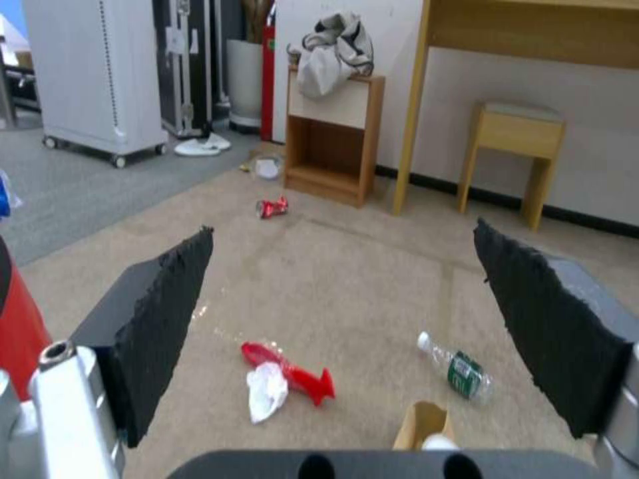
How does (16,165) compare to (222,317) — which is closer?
(222,317)

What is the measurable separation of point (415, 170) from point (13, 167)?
1.990 m

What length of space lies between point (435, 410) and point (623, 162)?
162.0 centimetres

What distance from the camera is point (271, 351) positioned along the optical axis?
714 mm

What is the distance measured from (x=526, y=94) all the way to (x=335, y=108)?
38.56 inches

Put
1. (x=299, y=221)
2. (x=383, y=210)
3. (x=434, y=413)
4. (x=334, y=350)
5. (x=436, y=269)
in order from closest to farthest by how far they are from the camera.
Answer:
(x=434, y=413) < (x=334, y=350) < (x=436, y=269) < (x=299, y=221) < (x=383, y=210)

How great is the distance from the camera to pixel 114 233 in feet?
3.647

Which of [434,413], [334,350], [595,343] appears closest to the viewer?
[595,343]

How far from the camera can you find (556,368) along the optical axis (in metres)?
0.085

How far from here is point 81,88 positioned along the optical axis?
154.9 cm

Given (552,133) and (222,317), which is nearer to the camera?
(222,317)

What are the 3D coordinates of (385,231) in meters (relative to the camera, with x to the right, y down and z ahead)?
(0.264, -0.021, 1.326)

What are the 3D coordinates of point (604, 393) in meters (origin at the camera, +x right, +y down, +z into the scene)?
(0.064, 0.026, 0.073)

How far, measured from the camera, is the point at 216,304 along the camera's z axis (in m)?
0.875

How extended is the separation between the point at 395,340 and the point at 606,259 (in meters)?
1.113

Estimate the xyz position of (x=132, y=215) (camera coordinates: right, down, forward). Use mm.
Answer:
(-719, -67, 1230)

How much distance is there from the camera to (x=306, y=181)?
5.086 ft

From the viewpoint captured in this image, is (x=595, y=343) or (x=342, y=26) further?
(x=342, y=26)

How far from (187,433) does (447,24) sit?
1615mm

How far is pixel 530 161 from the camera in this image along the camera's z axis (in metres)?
1.623

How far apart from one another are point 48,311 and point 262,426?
60.1 centimetres

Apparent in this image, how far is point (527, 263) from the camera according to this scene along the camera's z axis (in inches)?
3.80

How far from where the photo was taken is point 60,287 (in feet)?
2.833
